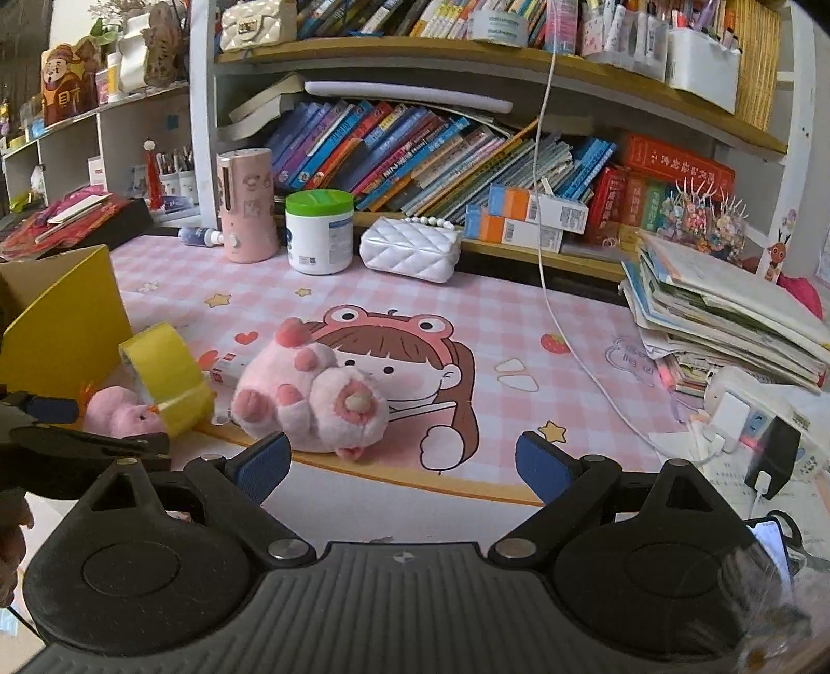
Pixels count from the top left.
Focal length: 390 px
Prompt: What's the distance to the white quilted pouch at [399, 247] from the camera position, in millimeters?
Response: 470

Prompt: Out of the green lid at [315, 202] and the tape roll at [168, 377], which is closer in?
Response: tape roll

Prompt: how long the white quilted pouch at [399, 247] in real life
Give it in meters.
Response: 0.125

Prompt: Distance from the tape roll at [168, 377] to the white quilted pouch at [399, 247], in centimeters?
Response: 32.1

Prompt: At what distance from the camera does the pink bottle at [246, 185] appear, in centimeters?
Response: 46.3

